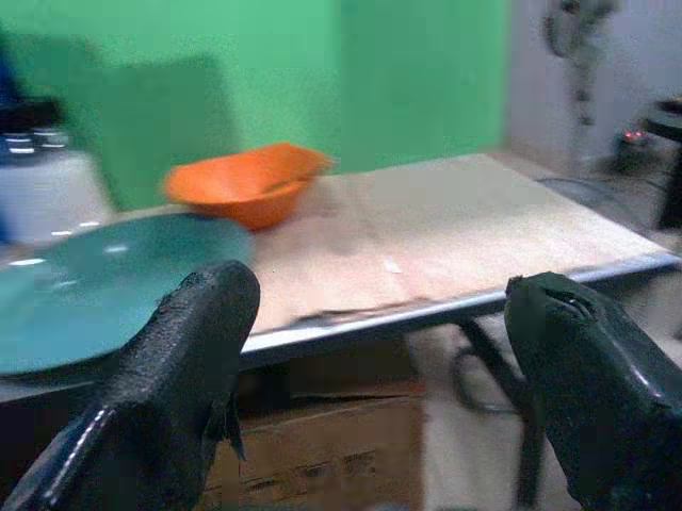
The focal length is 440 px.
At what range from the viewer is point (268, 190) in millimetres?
564

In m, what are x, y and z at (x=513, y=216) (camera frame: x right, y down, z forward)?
(0.177, -0.040, 0.454)

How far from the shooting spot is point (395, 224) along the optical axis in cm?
46.3

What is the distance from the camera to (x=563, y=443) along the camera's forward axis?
7.7cm

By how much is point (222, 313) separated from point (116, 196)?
23.16 inches

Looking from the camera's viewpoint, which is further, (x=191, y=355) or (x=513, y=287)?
(x=513, y=287)

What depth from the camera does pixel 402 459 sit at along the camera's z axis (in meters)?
0.588

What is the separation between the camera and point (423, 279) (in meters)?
0.359

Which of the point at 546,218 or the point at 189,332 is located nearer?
the point at 189,332

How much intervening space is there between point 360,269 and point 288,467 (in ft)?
1.018

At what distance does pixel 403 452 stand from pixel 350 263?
327mm

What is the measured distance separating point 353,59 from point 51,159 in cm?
38.7

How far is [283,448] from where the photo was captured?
527 millimetres

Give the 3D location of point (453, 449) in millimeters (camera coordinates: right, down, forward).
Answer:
(249, 444, 986)

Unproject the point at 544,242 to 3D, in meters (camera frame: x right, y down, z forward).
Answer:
(0.184, -0.012, 0.399)

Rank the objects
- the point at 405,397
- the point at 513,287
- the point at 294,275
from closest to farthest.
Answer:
the point at 513,287, the point at 294,275, the point at 405,397

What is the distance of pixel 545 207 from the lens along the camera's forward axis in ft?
1.539

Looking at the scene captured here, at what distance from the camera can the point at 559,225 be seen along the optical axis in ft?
1.403

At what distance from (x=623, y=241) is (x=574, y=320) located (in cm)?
38.0

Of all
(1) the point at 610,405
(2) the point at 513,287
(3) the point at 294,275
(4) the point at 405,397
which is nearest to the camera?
(1) the point at 610,405

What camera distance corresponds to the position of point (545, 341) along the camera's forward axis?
8.3cm

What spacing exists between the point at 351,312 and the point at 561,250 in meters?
0.200

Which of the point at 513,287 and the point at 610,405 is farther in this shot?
the point at 513,287
